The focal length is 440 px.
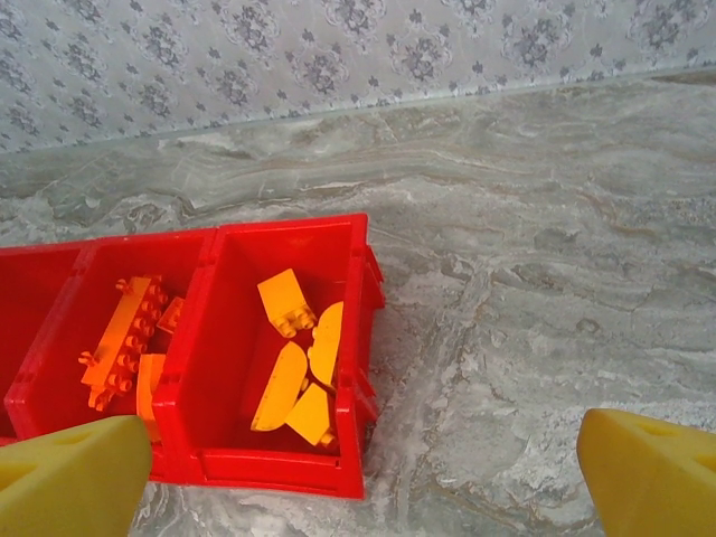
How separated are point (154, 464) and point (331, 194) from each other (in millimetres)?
279

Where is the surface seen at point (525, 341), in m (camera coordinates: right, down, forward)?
(0.119, 0.052, 0.313)

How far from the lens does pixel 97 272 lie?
36.1 centimetres

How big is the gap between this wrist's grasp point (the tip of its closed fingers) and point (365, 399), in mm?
172

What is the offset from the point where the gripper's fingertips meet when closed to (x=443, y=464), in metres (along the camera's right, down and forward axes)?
(0.054, 0.092, 0.191)

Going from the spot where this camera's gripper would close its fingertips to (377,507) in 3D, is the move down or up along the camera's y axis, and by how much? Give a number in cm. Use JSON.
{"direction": "down", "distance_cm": 11.8}

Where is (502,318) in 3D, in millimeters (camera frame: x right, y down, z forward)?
(107, 37, 327)

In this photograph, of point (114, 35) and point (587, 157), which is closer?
point (587, 157)

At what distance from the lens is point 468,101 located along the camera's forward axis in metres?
0.465

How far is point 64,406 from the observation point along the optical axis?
12.78 inches

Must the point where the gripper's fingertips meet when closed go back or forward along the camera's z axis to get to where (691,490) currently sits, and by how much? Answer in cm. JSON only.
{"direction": "back", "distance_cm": 3.0}

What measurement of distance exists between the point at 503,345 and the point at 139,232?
0.400 m

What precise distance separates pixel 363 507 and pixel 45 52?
0.616 m

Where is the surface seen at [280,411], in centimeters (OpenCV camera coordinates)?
(-5.4, 9.6, 29.6)

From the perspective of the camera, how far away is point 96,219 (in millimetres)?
517

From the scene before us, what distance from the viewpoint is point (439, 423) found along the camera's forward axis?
0.979ft

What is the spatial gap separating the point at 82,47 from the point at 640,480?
2.138 feet

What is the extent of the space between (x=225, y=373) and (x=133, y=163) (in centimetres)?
37.5

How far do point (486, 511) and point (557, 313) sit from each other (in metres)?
0.144

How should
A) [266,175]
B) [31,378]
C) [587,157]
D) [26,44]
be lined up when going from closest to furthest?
1. [31,378]
2. [587,157]
3. [266,175]
4. [26,44]

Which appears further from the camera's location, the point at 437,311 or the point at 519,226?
the point at 519,226

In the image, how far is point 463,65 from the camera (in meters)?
0.468

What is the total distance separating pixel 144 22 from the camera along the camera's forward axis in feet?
1.565

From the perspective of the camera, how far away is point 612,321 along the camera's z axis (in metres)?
0.306

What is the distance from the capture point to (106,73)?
1.768 ft

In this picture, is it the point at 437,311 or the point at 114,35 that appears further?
the point at 114,35

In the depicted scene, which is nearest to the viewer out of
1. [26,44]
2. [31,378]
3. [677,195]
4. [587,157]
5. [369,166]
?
[31,378]
